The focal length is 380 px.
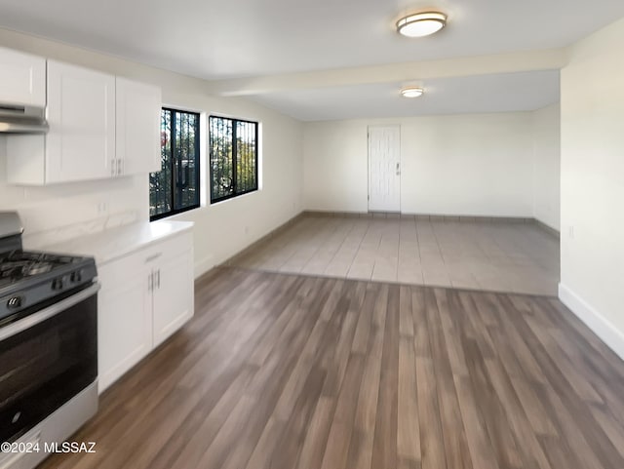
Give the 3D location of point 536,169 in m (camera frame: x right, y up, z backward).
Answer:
(4.81, 1.40, -8.08)

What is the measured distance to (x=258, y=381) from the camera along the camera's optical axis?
101 inches

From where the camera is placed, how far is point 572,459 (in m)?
1.87

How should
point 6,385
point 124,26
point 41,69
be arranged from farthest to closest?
1. point 124,26
2. point 41,69
3. point 6,385

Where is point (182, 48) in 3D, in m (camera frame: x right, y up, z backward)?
(-1.13, 1.63, -3.29)

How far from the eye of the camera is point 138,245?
103 inches

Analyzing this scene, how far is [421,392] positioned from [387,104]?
5.51 m

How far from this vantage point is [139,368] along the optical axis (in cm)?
271

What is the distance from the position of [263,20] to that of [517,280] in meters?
4.04

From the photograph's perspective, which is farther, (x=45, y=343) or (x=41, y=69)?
(x=41, y=69)

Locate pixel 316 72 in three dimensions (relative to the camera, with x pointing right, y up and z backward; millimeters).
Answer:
(50, 1843, -4293)

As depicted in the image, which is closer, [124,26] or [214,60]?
[124,26]

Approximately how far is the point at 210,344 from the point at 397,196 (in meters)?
6.92

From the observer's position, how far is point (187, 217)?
4.48 metres

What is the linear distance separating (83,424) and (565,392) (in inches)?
114

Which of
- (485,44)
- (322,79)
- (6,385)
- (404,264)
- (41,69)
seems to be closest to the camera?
(6,385)

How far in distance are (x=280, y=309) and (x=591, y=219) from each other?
2.96m

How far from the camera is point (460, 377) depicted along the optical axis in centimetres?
260

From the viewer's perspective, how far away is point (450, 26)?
289 cm

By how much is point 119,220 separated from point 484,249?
539cm

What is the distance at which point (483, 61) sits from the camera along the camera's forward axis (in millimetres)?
3723

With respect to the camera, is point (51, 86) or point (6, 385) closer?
point (6, 385)

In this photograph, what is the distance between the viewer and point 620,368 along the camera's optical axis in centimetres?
271
